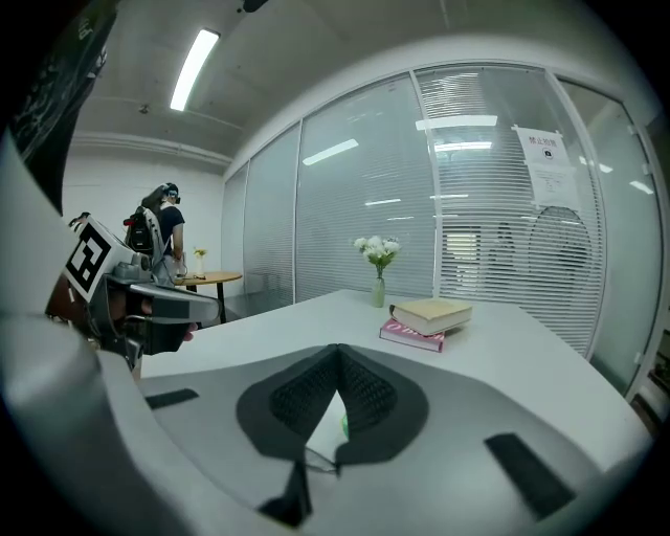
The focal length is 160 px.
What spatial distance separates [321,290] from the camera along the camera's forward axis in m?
1.20

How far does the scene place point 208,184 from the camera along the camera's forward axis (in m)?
2.35

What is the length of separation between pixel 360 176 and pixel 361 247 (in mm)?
622

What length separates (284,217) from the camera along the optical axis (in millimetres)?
1425

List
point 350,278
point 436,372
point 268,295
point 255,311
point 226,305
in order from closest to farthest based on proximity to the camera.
1. point 436,372
2. point 350,278
3. point 268,295
4. point 255,311
5. point 226,305

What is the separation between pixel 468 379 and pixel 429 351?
0.399ft

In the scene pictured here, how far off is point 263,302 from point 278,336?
1.52 meters

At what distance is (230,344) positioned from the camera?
1.084 ft

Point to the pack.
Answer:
[325, 440]

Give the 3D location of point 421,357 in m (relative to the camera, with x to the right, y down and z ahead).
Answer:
(0.186, 0.201, 0.303)

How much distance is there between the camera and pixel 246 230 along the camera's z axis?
6.273 feet

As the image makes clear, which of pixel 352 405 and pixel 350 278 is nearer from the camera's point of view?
pixel 352 405

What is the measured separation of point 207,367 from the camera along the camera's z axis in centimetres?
23.2

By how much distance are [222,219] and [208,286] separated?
4.206 ft

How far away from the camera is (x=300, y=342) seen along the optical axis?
1.242 feet

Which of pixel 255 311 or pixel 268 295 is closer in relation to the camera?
pixel 268 295

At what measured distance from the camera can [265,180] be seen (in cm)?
163.1

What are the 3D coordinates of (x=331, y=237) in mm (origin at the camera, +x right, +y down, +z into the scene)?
(-50, -221, 1127)
